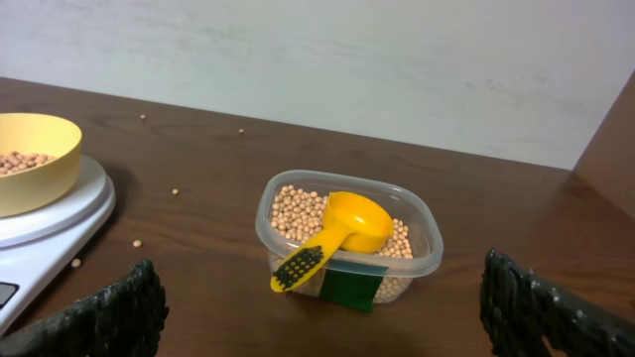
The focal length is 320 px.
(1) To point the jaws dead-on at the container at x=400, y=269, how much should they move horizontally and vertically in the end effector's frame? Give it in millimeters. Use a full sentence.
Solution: The alignment correction needed for the container at x=400, y=269 in the end effector's frame is 64 millimeters to the right and 92 millimeters down.
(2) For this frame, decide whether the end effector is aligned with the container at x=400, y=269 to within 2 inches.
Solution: No.
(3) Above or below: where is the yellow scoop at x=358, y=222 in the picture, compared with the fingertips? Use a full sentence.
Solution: In the picture, the yellow scoop at x=358, y=222 is above the fingertips.
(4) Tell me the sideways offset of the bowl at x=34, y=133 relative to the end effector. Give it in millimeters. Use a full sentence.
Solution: The side-to-side move that centers the gripper on the bowl at x=34, y=133 is 274 millimeters to the left.
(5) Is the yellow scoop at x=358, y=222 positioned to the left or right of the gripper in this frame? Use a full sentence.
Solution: From the hand's current position, the yellow scoop at x=358, y=222 is to the right.
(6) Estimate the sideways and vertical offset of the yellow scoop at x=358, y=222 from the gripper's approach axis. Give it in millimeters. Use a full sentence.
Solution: The sideways and vertical offset from the gripper's axis to the yellow scoop at x=358, y=222 is 38 millimeters to the right and 86 millimeters down.
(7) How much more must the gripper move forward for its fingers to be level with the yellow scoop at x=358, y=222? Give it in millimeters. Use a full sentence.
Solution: Moving straight along its axis, the tool tip reaches the level of the yellow scoop at x=358, y=222 after 174 millimeters.
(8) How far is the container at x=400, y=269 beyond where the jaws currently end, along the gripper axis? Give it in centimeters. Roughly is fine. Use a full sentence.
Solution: The approach-axis offset between the TCP and the container at x=400, y=269 is 12 centimeters.
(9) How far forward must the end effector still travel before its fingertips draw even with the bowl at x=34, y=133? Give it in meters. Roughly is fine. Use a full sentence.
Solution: To be level with the bowl at x=34, y=133, the gripper must still advance 0.23 meters.
